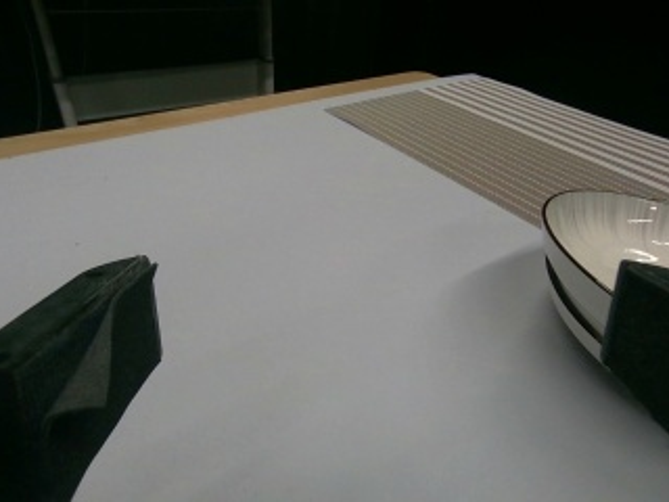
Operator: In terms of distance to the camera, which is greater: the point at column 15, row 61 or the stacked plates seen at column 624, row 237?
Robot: the point at column 15, row 61
